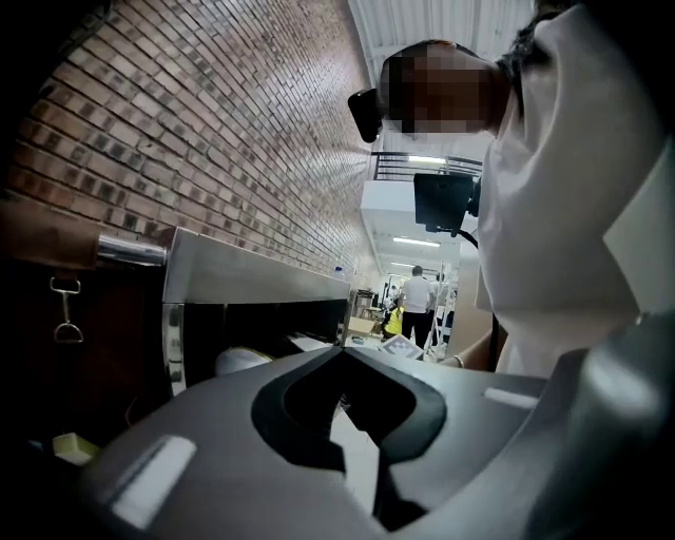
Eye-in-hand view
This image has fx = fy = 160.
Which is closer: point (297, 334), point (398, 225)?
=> Point (297, 334)
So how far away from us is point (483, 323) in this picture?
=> 0.90 m
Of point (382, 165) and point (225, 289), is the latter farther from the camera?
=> No
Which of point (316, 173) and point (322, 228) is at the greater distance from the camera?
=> Point (322, 228)
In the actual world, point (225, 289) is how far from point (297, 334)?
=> 0.58 m
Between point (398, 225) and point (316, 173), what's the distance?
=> 2.34 m
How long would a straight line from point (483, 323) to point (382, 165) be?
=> 3.39 m
